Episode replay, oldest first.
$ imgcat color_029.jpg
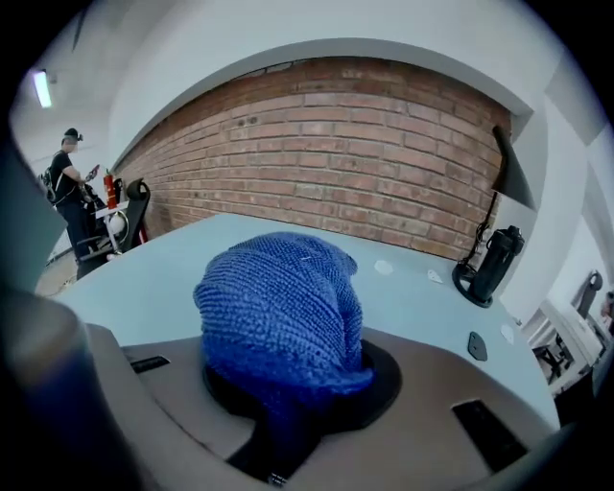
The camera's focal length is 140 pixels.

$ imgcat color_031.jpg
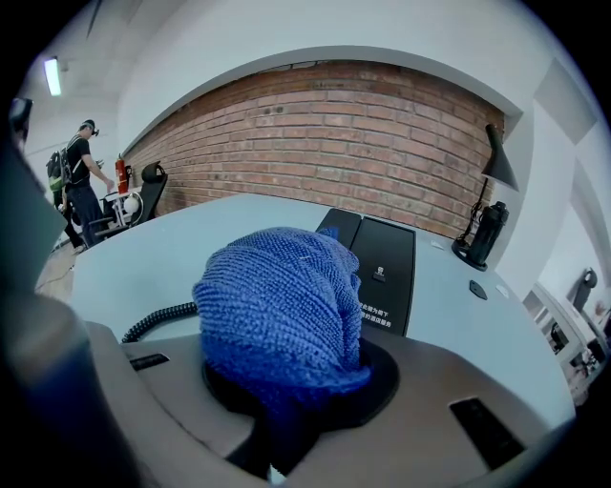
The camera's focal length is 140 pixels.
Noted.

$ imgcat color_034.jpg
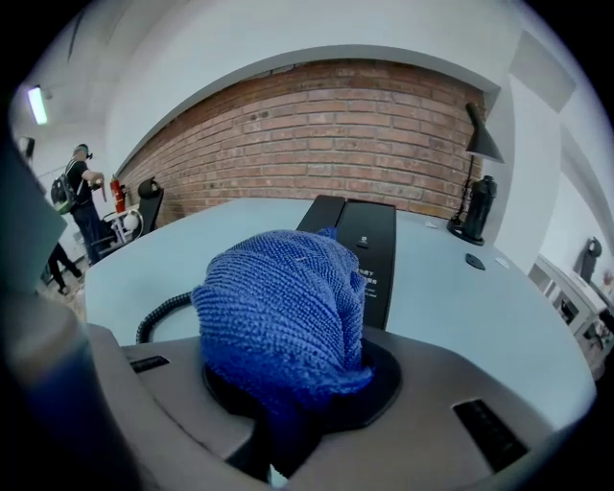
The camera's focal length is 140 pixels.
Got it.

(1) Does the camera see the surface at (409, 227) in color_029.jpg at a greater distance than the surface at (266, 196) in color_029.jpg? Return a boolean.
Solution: false
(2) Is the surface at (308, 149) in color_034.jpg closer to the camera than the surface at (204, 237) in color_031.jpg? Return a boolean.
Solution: false
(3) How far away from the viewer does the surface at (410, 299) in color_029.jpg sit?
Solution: 26.8 centimeters
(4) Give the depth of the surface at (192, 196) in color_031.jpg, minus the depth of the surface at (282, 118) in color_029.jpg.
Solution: 51.3 centimeters
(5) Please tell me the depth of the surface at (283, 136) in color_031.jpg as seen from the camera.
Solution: 58.9 centimeters
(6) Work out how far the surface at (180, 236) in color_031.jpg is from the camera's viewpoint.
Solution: 29.0 centimeters
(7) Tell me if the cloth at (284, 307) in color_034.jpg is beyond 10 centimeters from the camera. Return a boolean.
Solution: false
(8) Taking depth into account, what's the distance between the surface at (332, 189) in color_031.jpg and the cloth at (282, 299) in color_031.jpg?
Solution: 63.0 centimeters
